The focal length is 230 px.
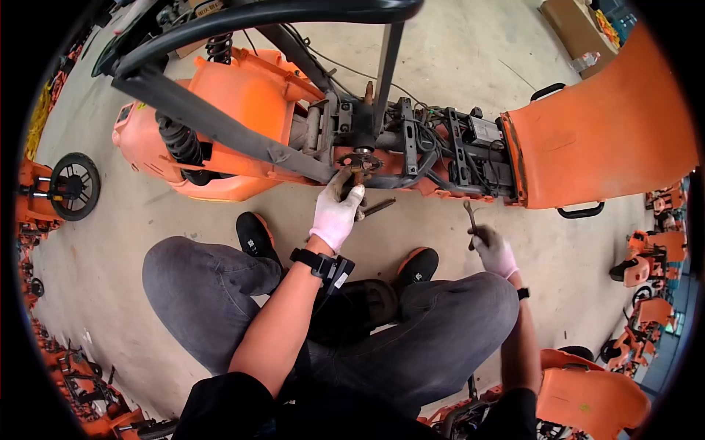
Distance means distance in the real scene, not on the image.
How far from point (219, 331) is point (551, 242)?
1.10 metres

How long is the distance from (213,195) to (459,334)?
0.47 m

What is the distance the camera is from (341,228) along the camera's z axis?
34.1 centimetres

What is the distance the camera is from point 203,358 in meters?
0.21

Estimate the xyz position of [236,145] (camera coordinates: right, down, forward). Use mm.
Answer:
(-139, -86, 213)

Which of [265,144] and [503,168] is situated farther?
[503,168]

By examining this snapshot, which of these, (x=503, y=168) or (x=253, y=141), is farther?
(x=503, y=168)

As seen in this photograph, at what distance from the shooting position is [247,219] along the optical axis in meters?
0.57

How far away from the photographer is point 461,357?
237 millimetres

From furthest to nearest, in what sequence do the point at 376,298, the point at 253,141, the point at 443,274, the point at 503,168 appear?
1. the point at 443,274
2. the point at 376,298
3. the point at 503,168
4. the point at 253,141

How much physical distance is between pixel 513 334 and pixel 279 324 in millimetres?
394

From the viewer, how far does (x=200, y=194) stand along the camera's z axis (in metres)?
0.36

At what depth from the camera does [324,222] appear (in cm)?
33.7

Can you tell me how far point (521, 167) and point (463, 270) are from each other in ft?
1.22

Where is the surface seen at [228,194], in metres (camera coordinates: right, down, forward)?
(-0.249, -0.055, 0.369)

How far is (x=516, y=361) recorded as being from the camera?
0.914 feet

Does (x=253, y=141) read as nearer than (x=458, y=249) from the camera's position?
Yes

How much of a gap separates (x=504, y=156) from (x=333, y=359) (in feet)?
1.96

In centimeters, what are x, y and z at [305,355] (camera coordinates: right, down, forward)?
(-9.7, 22.8, 33.6)

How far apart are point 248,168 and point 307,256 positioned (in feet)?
0.57

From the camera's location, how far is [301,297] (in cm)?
30.1

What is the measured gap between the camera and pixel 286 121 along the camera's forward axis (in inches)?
15.51

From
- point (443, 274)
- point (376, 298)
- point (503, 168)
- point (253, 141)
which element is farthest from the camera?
point (443, 274)
